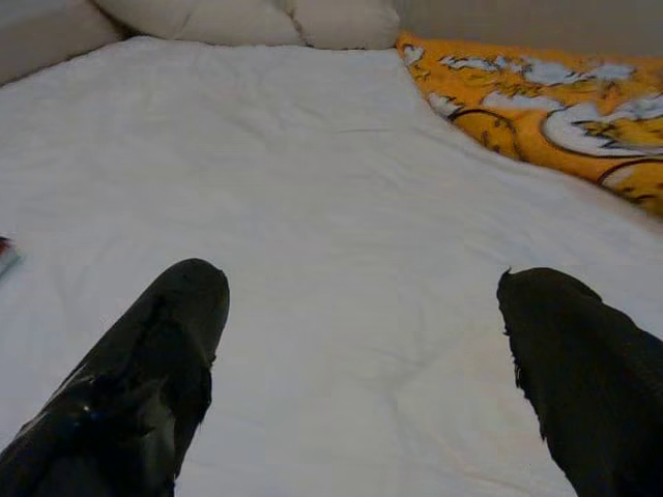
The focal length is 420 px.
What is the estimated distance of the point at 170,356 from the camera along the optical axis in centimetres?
6.9

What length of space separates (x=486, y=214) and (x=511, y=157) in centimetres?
16.5

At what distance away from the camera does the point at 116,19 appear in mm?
987

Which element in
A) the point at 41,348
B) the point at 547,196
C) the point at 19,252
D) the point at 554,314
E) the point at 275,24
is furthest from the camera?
the point at 275,24

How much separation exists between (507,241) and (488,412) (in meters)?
0.189

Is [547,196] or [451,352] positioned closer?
[451,352]

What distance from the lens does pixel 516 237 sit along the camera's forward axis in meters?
0.391

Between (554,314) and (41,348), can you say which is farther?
(41,348)

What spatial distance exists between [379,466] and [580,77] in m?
0.945

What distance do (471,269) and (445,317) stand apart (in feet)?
0.214

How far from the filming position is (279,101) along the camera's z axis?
67.7 cm

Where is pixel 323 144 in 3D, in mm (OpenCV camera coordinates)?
(-9, -135, 549)

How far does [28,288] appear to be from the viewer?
30.3 cm

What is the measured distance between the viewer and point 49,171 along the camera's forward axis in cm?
44.8

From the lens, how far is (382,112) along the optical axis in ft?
2.186

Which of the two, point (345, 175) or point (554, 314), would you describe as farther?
point (345, 175)

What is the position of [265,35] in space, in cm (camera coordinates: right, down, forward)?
(-15.8, -51.1, 100.2)

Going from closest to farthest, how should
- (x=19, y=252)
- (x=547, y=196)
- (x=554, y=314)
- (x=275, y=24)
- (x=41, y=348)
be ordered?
(x=554, y=314), (x=41, y=348), (x=19, y=252), (x=547, y=196), (x=275, y=24)

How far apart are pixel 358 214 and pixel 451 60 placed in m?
0.661

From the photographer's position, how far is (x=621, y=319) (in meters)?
0.072

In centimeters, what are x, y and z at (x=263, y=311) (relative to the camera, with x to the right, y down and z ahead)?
(-4.9, 4.7, 30.1)

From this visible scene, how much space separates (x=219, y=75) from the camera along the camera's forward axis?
0.777m

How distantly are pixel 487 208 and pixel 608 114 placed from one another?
0.395 meters
